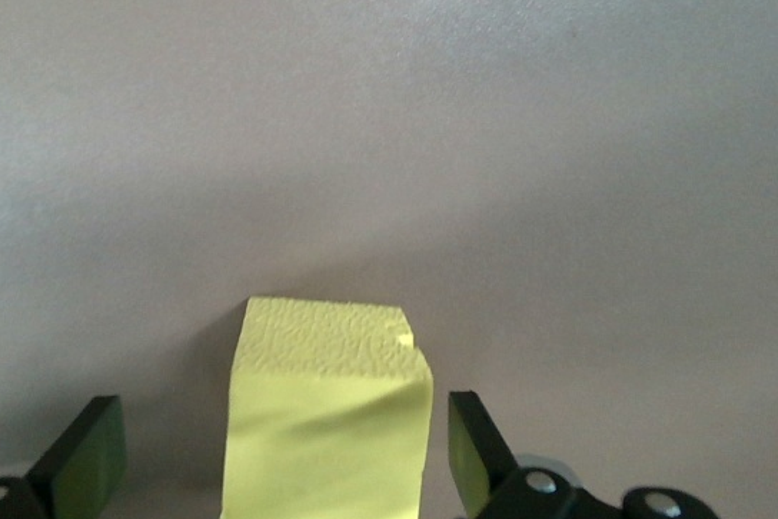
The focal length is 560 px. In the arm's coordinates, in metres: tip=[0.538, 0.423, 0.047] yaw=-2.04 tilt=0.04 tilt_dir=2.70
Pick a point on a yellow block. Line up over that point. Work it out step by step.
Yellow block: pixel (331, 379)
Going straight down, the gripper lands at: (286, 401)
Gap right in the image ≈ 0.013 m
Gap up in the image ≈ 0.010 m
Image right, in the arm's axes = (cos(yaw), sin(yaw)) = (cos(-2.04), sin(-2.04)) = (-0.452, -0.892)
Image up, in the arm's axes = (-sin(yaw), cos(yaw)) = (0.892, -0.452)
Move = gap right × image right + gap up × image up = 0.013 × (-0.452, -0.892) + 0.010 × (0.892, -0.452) = (0.003, -0.016) m
Target = tip + move = (0.538, 0.423) + (0.003, -0.016) = (0.541, 0.407) m
Distance to move = √(0.003² + (-0.016)²) = 0.016 m
Lined up before the move (within 0.02 m)? 0.016 < 0.02, so yes
